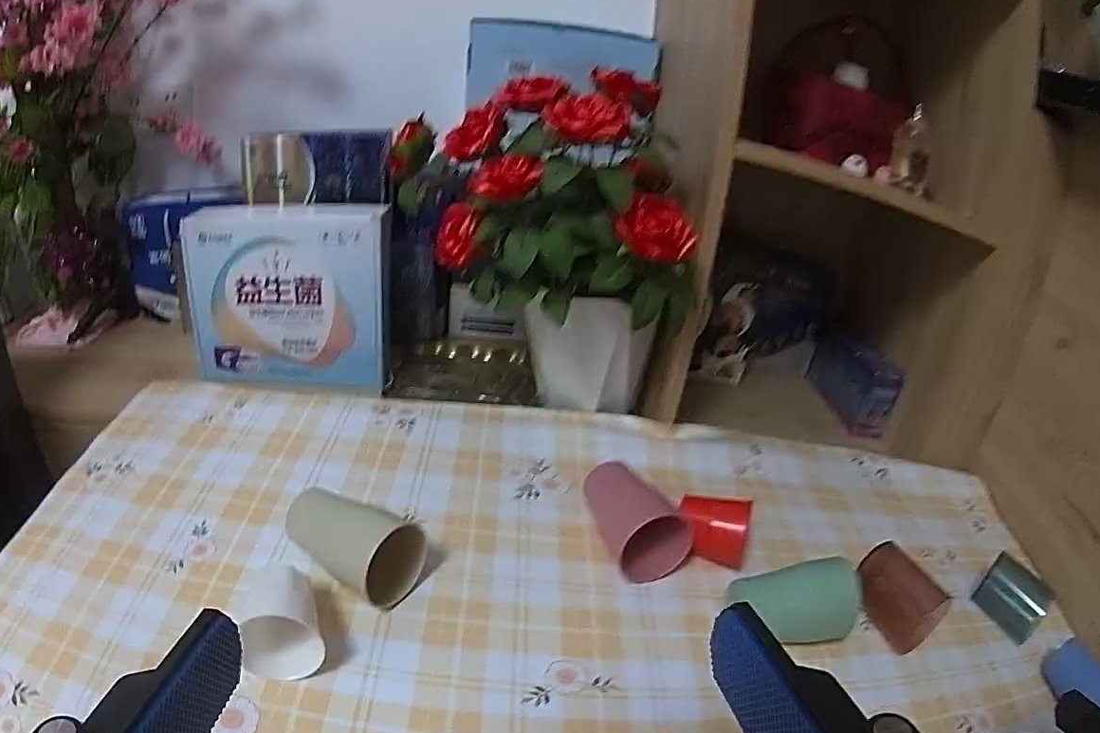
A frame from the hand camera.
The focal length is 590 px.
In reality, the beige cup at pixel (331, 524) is 62 mm wide.
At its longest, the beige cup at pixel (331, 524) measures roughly 117 mm.
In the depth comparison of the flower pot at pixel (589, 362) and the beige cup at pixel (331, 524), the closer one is the beige cup.
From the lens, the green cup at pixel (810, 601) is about 392 mm away.
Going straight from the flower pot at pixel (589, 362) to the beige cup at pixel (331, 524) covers 354 mm.
